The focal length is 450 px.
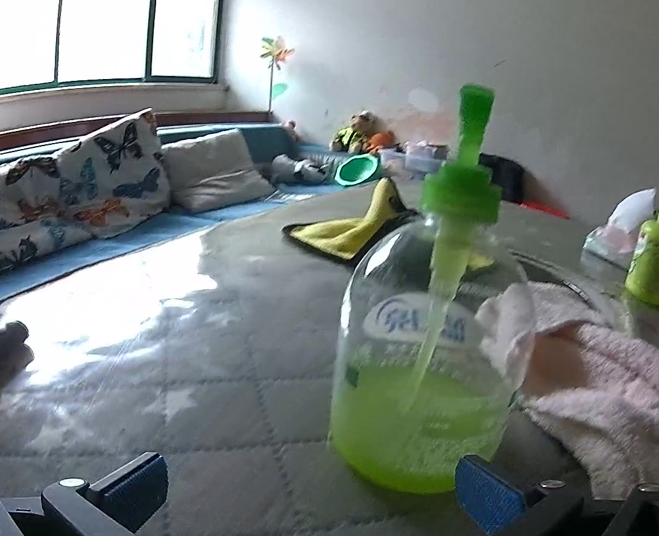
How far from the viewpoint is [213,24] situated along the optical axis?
10.146 ft

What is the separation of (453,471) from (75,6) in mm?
3050

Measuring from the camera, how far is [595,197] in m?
2.254

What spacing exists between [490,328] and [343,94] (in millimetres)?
2941

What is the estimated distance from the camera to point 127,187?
5.793 ft

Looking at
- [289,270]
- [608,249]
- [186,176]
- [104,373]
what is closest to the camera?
[104,373]

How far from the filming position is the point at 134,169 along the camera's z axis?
180.7cm

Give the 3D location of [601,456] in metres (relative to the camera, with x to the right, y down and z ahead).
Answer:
(0.123, 0.077, 0.161)

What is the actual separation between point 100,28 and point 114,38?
0.131 metres

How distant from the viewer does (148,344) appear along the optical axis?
0.929ft

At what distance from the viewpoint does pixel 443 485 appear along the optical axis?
17.7 centimetres

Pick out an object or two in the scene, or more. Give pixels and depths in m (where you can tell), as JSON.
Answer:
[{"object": "clear pump bottle", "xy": [422, 358]}, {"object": "tissue pack", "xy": [618, 229], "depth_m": 0.631}]

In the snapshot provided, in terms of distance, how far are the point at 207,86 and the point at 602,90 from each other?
2.634m

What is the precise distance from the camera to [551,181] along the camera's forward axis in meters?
2.372

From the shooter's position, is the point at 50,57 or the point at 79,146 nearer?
the point at 79,146

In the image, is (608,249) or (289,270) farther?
(608,249)

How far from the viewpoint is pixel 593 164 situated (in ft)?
7.278

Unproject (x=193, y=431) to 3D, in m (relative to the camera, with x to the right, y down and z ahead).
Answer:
(-0.069, 0.081, 0.209)
